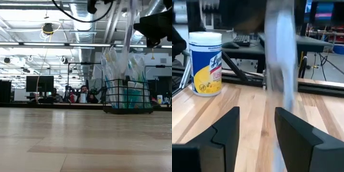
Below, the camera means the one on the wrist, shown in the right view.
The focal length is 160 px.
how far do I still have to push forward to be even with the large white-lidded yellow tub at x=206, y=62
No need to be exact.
0.40 meters
